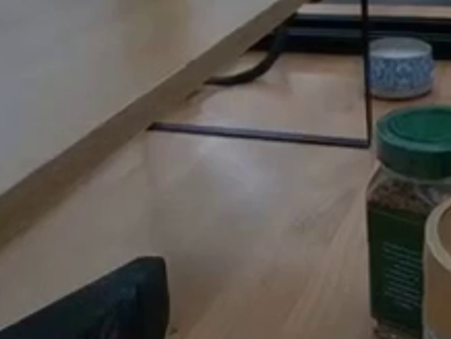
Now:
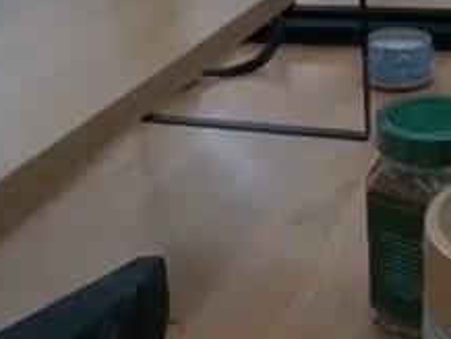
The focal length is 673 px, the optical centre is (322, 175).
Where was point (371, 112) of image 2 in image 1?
[372, 121]
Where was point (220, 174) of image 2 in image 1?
[221, 183]
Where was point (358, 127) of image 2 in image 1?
[360, 135]
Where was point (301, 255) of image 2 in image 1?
[301, 264]
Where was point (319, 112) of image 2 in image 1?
[320, 120]
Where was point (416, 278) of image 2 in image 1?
[416, 288]
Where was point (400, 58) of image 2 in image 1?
[400, 68]
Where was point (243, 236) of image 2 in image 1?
[243, 245]
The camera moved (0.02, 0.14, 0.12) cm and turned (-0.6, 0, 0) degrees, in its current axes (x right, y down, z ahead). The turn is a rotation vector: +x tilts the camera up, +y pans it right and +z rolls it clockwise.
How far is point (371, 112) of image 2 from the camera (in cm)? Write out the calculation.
In image 1: (372, 121)
Lens distortion: small
Without the rotation = (372, 121) rotated by (0.6, 0, 0) degrees = (372, 114)
Parallax in y = 114 - 112 = 2 px, too small to triangulate
Depth by eye ~ 55.0 cm
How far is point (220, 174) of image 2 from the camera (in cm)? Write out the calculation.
In image 1: (221, 183)
Lens distortion: small
Without the rotation = (221, 183) rotated by (0.6, 0, 0) degrees = (221, 176)
Parallax in y = 176 - 174 = 2 px, too small to triangulate
Depth by eye ~ 48.0 cm
